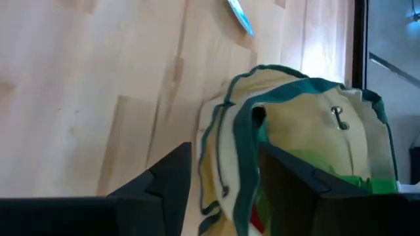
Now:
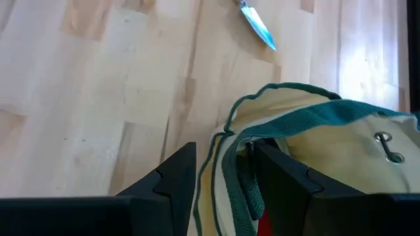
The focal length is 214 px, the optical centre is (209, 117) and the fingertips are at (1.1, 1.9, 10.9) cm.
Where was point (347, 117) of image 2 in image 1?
[321, 88]
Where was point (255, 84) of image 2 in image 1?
[235, 68]
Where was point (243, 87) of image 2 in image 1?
[225, 70]
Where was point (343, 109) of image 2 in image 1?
[318, 82]
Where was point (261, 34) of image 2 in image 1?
[243, 23]
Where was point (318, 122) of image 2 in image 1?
[302, 91]
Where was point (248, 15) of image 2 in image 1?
[232, 4]
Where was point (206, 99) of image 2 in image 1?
[193, 78]
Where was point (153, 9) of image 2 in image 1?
out of view
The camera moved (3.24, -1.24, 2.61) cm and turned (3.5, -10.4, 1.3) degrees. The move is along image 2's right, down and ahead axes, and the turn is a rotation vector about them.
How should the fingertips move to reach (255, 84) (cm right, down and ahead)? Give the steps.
Same point in image 1: (235, 68)
Lens distortion: small
Corrected for the turn = (235, 68) rotated by (-3.5, 10.4, -1.3) degrees = (274, 79)
Shift in x = 274 - 255 = 19 px
Pixels from centre = 274 - 209 = 65 px
Depth = (focal length * move right - pixels from centre * move ahead) / shift = (214 * 3.24 - 65 * 2.61) / 19 = (693.36 - 169.65) / 19 = 523.71 / 19 = 27.6 cm
Right of the camera = (x - centre x) * depth / focal length = (255 - 209) * 27.6 / 214 = 5.9 cm
Down from the camera = (y - centre y) * depth / focal length = (84 - 117) * 27.6 / 214 = -4.3 cm
From the fingertips = (right, down, depth) - fingertips = (5.9, -4.3, 27.6) - (1.1, 1.9, 10.9) = (4.8, -6.2, 16.7) cm
Between the fingers? no
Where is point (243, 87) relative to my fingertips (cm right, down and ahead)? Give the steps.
Same point in image 1: (225, 70)
Lens distortion: small
Corrected for the turn = (225, 70) rotated by (-3.5, 10.4, -1.3) degrees = (264, 82)
Shift in x = 264 - 243 = 21 px
Pixels from centre = 264 - 209 = 55 px
Depth = (focal length * move right - pixels from centre * move ahead) / shift = (214 * 3.24 - 55 * 2.61) / 21 = (693.36 - 143.55) / 21 = 549.81 / 21 = 26.2 cm
Right of the camera = (x - centre x) * depth / focal length = (243 - 209) * 26.2 / 214 = 4.2 cm
Down from the camera = (y - centre y) * depth / focal length = (87 - 117) * 26.2 / 214 = -3.7 cm
From the fingertips = (right, down, depth) - fingertips = (4.2, -3.7, 26.2) - (1.1, 1.9, 10.9) = (3.1, -5.6, 15.3) cm
Between the fingers? no
